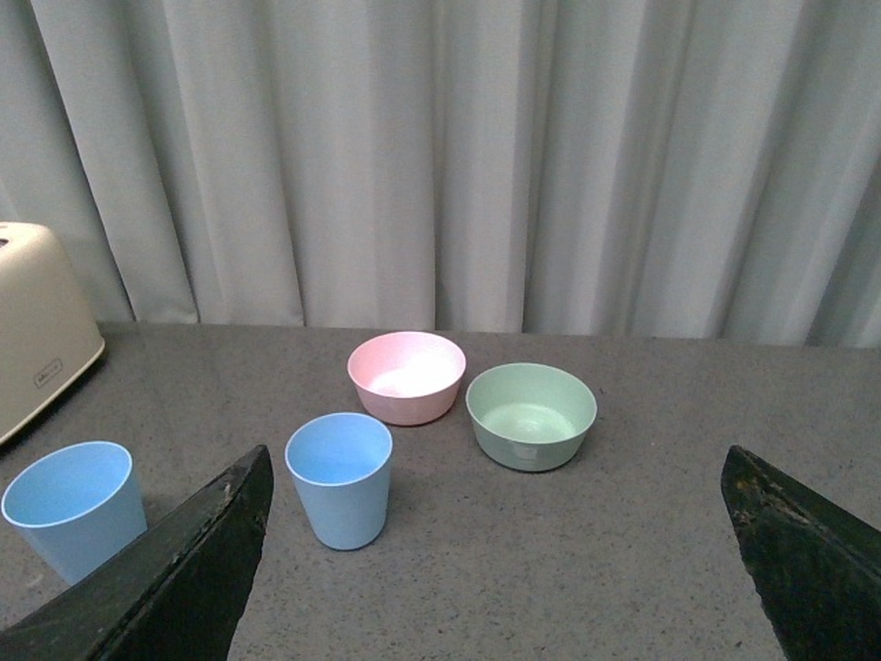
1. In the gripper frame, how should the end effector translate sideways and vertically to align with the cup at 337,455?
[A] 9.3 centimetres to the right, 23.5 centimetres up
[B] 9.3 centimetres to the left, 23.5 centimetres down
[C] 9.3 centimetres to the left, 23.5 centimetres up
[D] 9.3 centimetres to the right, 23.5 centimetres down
[B] 9.3 centimetres to the left, 23.5 centimetres down
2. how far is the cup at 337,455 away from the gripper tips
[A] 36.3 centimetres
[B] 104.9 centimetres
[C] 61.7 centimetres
[A] 36.3 centimetres
